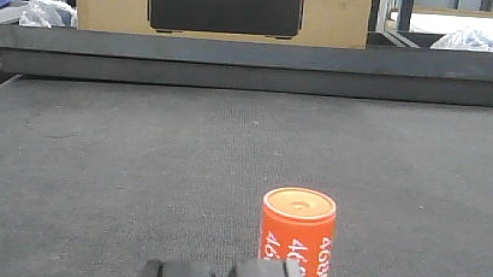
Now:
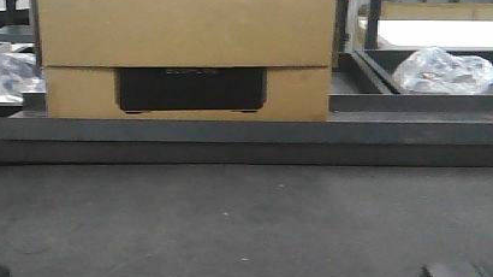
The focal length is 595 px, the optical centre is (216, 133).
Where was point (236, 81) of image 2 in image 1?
[272, 4]
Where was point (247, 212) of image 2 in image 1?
[278, 123]
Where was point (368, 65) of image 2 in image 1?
[401, 41]
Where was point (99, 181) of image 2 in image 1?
[126, 94]
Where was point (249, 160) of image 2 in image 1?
[281, 88]
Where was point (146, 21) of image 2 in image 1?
out of view
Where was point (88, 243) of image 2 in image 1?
[114, 134]
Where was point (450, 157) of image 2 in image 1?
[492, 95]
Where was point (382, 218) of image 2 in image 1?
[422, 136]
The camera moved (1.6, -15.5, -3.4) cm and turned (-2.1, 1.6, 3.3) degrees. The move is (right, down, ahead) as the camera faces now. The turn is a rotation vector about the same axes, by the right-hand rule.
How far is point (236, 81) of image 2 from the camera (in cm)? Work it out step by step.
Same point in image 1: (272, 4)
Lens distortion: small
With the camera's turn undone = (272, 4) rotated by (2.1, -1.6, -3.3) degrees = (248, -21)
Parallax in y = -21 - 81 = -102 px
Pixels from centre = -21 - 133 = -154 px
Depth = (focal length * move down - pixels from centre * move ahead) / parallax = (595 * (-15.5) - (-154) * (-3.4)) / (-102) = (-9222.5 - 523.6) / (-102) = -9746.1 / (-102) = 95.5 cm
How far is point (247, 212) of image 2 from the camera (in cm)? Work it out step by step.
Same point in image 1: (278, 123)
Lens distortion: small
With the camera's turn undone = (278, 123) rotated by (2.1, -1.6, -3.3) degrees = (260, 98)
Parallax in y = 98 - 212 = -114 px
Pixels from centre = 98 - 133 = -35 px
Depth = (focal length * move down - pixels from centre * move ahead) / parallax = (595 * (-15.5) - (-35) * (-3.4)) / (-114) = (-9222.5 - 119) / (-114) = -9341.5 / (-114) = 81.9 cm
